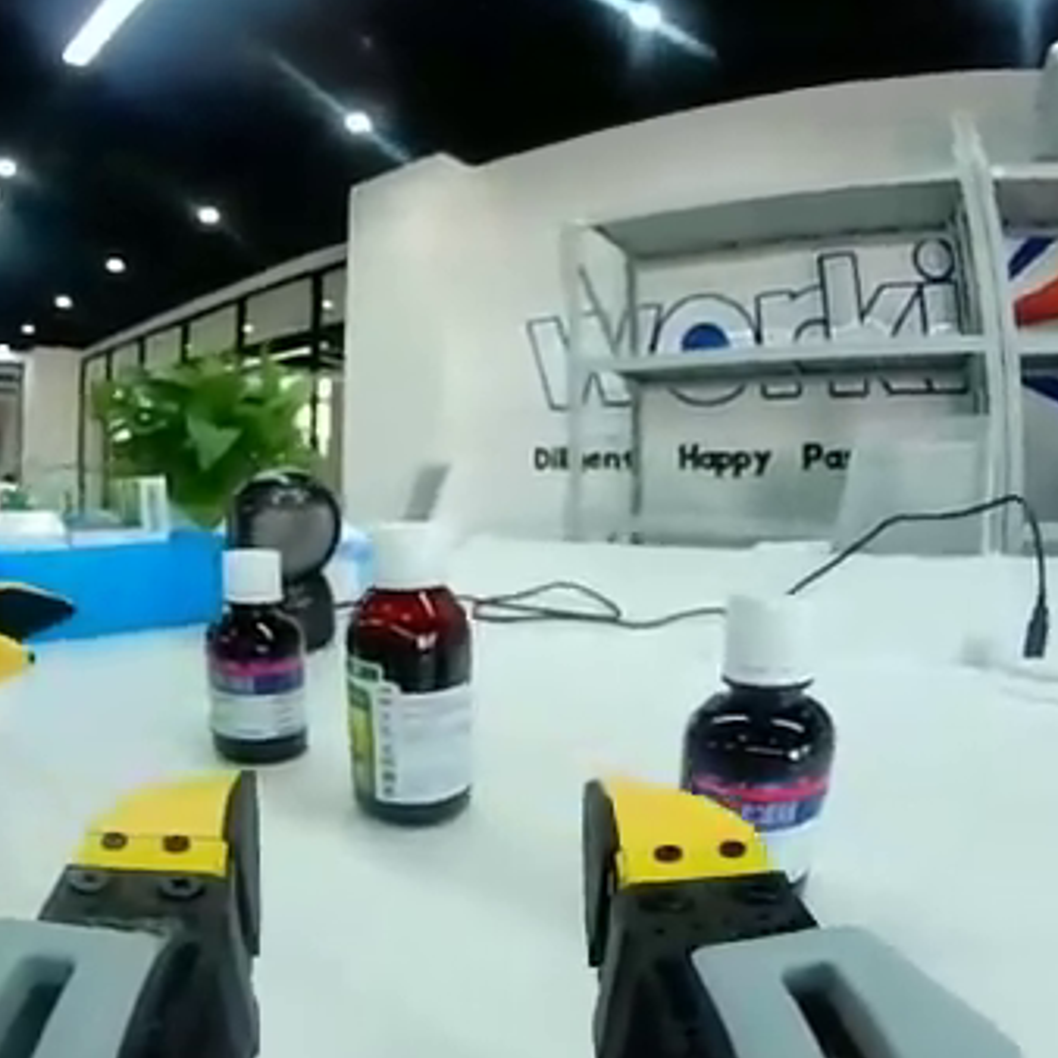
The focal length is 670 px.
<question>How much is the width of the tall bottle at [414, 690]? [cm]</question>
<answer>4.6</answer>
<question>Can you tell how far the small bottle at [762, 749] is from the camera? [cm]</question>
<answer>15.4</answer>
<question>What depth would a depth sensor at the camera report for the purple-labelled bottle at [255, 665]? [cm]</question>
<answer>28.1</answer>
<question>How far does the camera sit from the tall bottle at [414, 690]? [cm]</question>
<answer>22.6</answer>
